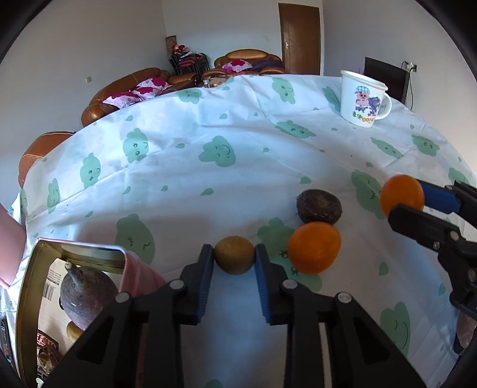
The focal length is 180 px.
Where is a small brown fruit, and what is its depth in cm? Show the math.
Pixel: (235, 259)
Endpoints: (234, 235), (234, 274)
Size in the image = 274 − 235 = 39 px
Actual size ≈ 2.5 cm
Depth = focal length × actual size / size in the image = 180 × 2.5 / 39 = 11.5 cm
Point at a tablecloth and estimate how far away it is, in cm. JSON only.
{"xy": [209, 185], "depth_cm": 18.6}
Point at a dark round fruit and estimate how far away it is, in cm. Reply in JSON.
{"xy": [320, 206], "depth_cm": 12.5}
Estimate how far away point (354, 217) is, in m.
0.140
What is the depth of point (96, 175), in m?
0.228
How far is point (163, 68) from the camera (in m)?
2.921
